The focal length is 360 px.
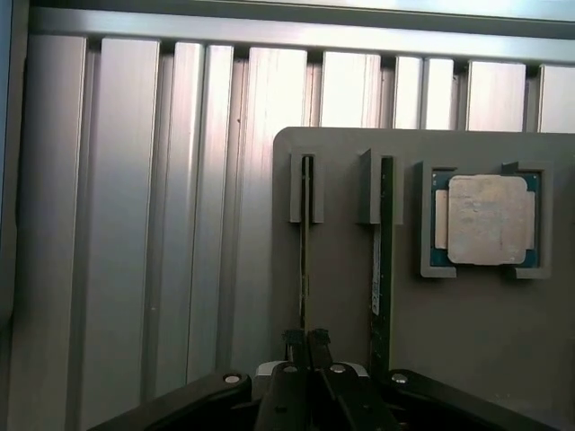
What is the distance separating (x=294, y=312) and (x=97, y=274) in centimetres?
10.7

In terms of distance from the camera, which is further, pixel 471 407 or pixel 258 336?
pixel 258 336

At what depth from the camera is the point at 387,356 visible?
158 millimetres

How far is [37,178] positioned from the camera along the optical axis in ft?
0.61

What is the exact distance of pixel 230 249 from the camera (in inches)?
7.45

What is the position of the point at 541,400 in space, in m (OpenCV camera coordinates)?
(0.133, 0.094, 0.182)

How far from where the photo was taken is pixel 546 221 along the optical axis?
0.17 metres

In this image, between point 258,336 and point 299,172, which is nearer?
point 299,172

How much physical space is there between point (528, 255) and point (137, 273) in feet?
0.65

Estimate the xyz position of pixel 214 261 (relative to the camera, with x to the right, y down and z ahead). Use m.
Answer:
(-0.038, 0.022, 0.189)

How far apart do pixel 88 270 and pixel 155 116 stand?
0.297 feet

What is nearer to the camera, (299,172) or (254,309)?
(299,172)

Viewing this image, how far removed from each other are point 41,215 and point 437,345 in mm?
219

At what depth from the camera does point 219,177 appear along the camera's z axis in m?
0.19

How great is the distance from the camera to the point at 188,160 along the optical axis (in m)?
0.19

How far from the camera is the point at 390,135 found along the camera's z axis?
183 millimetres

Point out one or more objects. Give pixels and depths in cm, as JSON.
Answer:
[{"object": "grey holder", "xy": [341, 286], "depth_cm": 18.1}, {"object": "square silver processor", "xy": [487, 221], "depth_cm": 16.9}, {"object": "ram", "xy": [305, 260], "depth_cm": 16.9}]

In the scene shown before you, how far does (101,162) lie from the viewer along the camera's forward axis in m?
0.19
